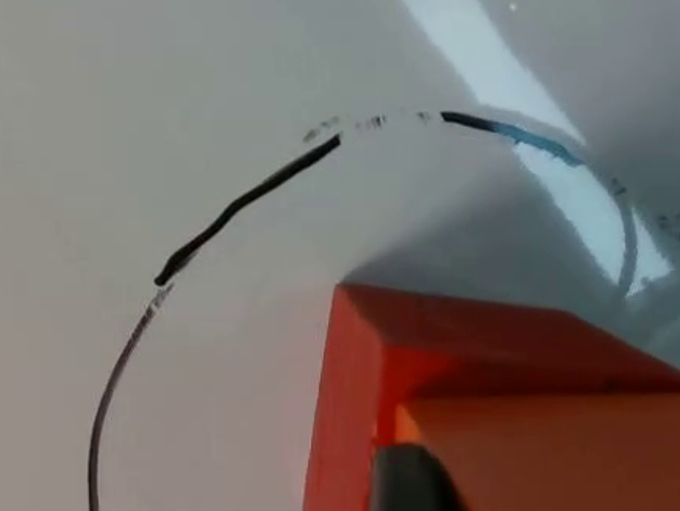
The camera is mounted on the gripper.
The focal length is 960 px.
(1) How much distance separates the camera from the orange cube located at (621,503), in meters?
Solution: It's 0.103 m away.
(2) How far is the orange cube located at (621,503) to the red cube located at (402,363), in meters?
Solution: About 0.047 m.
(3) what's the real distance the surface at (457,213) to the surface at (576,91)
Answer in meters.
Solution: It comes to 0.034 m.
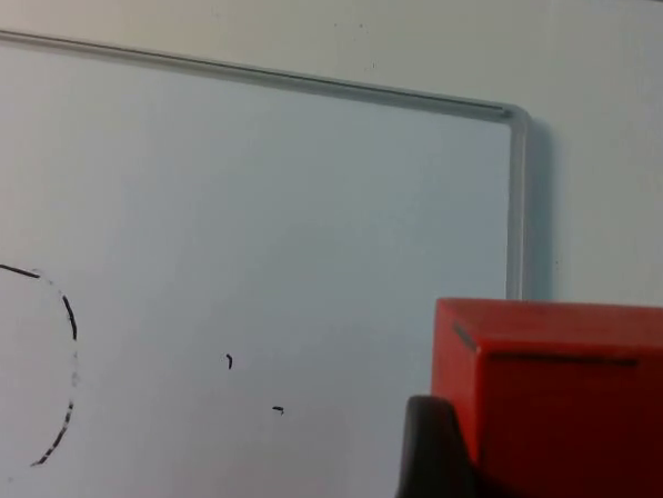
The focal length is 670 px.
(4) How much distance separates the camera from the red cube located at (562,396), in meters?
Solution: It's 0.090 m away.
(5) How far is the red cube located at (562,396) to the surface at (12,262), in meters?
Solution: About 0.406 m.
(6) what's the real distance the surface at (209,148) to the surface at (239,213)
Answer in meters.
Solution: It comes to 0.056 m.
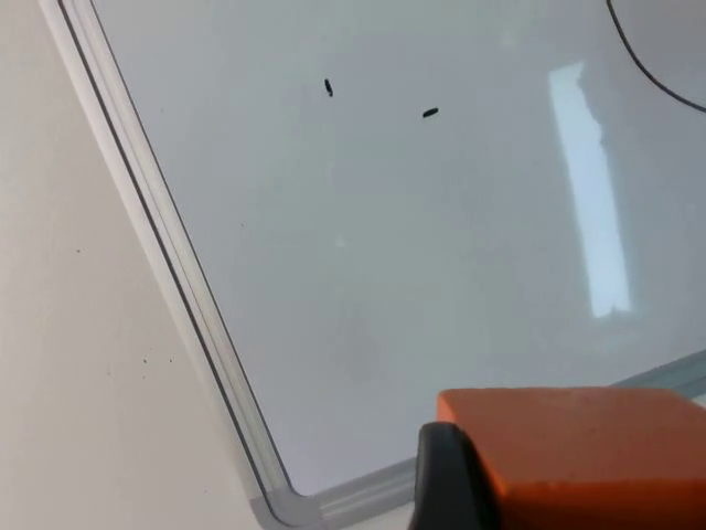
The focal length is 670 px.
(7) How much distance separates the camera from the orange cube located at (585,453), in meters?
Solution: It's 0.103 m away.
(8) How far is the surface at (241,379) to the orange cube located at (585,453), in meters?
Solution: About 0.183 m.
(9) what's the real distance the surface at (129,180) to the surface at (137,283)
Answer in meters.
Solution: It comes to 0.039 m.
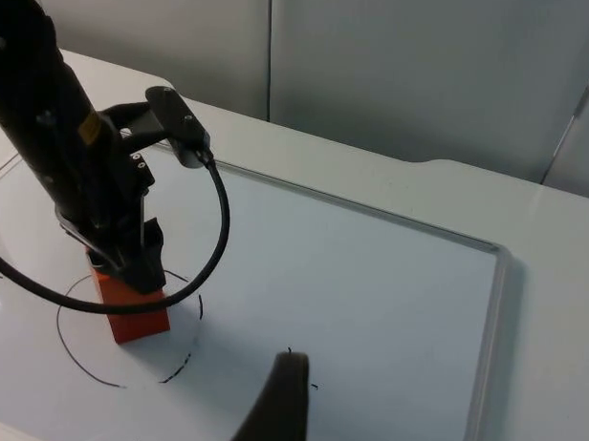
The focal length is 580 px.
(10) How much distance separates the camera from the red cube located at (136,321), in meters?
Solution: It's 0.517 m away.
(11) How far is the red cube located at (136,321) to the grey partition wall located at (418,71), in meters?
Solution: About 0.463 m.
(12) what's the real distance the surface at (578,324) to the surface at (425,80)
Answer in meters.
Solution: It comes to 0.343 m.
